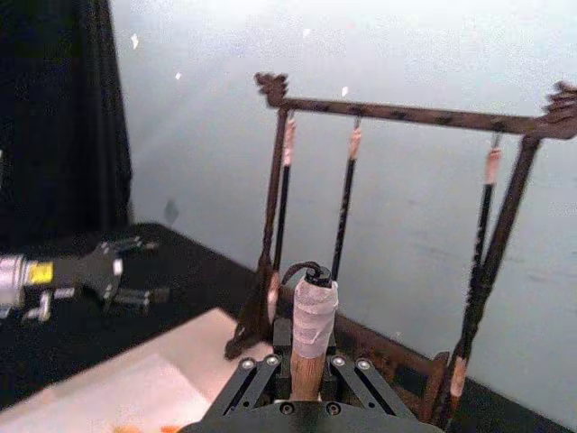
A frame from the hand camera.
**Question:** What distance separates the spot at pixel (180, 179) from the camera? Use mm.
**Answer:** I'd say 854 mm.

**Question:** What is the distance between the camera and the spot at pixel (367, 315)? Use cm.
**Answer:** Roughly 57.9 cm from the viewpoint.

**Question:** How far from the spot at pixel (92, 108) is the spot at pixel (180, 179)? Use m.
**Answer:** Straight line: 0.323 m.

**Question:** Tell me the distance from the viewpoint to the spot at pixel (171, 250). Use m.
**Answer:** Around 0.795 m.

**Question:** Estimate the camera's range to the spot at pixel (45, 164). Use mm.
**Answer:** Close to 885 mm.

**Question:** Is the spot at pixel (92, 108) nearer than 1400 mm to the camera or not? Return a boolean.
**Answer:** True

